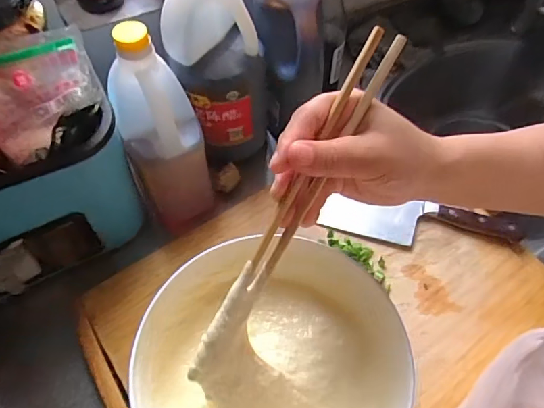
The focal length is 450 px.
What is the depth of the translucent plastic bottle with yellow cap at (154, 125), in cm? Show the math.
Edges: (117, 23), (199, 216)
True size ≈ 24.3 cm
Apparent size = √((199 − 117)² + (216 − 23)²) = 210 px
Depth = focal length × true size ÷ apparent size = 450 × 24.3 ÷ 210 = 52.1 cm
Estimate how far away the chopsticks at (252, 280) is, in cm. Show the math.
Edges: (383, 31), (199, 384)
True size ≈ 24.2 cm
Apparent size = √((383 − 199)² + (384 − 31)²) = 398 px
Depth = focal length × true size ÷ apparent size = 450 × 24.2 ÷ 398 = 27.4 cm
